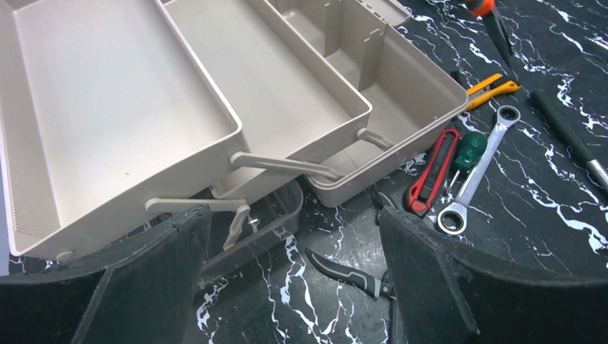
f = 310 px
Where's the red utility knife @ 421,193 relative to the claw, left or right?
Right
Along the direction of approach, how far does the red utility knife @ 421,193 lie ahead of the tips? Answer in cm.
~15.9 centimeters
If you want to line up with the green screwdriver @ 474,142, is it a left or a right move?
Right
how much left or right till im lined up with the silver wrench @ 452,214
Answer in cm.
Right 20.5 centimeters
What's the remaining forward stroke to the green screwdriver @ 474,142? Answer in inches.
~8.5 inches
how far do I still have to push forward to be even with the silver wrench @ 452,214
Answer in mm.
~137 millimeters
